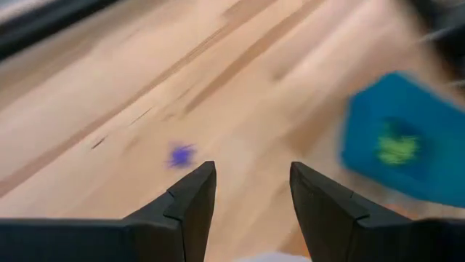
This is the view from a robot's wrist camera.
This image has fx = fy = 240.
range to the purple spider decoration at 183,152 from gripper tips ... 15.5 cm.
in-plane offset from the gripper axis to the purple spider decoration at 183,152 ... 6.4 cm left and 5.0 cm down.
